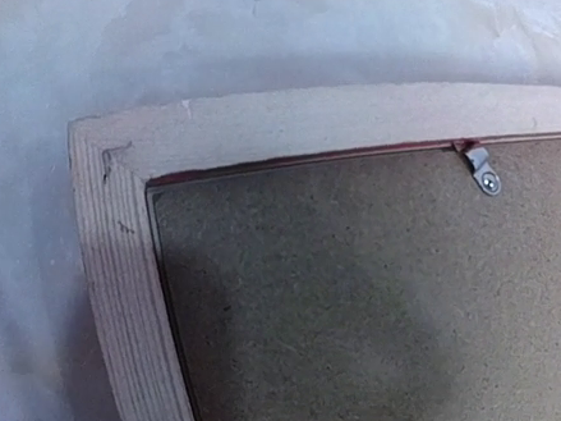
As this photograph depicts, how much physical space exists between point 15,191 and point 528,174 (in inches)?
5.76

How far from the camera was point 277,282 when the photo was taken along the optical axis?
103mm

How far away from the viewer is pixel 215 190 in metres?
0.10

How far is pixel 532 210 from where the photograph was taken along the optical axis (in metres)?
0.13

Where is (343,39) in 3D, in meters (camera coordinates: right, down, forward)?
(0.018, -0.051, 0.127)

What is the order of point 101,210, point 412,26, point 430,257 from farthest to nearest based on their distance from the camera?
point 412,26, point 430,257, point 101,210

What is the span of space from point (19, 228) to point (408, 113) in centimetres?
10.1

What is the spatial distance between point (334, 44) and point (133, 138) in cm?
6.7

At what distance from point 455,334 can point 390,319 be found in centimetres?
2.1

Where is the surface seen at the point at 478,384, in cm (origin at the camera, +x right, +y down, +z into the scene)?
(5.5, 4.9, 11.2)

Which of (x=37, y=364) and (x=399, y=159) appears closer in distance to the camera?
(x=37, y=364)

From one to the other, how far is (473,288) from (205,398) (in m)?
0.08

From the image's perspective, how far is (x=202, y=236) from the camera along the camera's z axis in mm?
100

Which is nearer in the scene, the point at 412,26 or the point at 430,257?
the point at 430,257

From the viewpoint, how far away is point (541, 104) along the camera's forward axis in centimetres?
12.6

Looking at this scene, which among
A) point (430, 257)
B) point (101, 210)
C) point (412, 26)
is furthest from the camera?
point (412, 26)

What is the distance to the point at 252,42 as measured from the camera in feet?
0.39

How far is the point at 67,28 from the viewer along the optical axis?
107mm

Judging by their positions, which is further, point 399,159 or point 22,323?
point 399,159

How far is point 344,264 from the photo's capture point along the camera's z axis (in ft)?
0.35

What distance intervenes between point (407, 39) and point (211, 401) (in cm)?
11.9

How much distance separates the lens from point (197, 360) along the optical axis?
0.10 meters

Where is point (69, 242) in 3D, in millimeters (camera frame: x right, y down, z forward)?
(-51, 7, 100)
